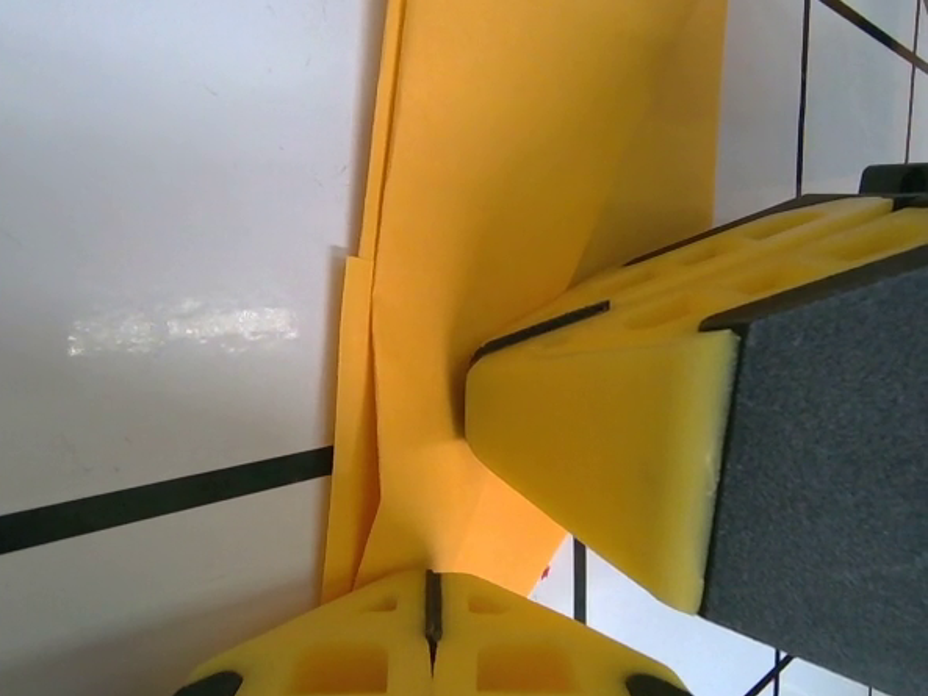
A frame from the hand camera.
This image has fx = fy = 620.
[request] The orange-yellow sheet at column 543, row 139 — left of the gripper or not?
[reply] No.
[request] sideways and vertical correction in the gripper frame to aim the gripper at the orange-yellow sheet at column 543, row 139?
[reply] Right: 0.018 metres and up: 0.062 metres.
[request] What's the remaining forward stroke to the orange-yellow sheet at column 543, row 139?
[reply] 0.041 metres.
